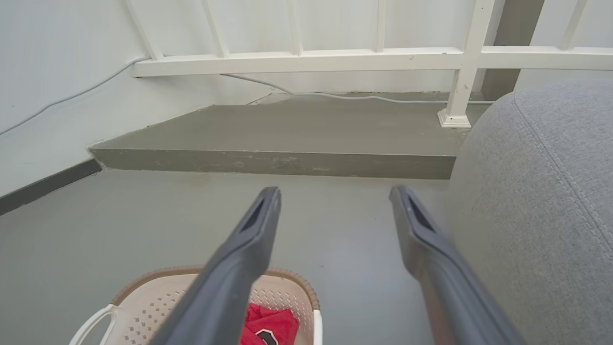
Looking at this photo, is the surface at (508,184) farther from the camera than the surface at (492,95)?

no

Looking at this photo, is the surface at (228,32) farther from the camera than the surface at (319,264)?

yes

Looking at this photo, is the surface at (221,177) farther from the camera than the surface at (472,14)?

yes

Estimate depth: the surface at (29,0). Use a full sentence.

Judging by eye, the surface at (29,0) is 59.2 cm from the camera.

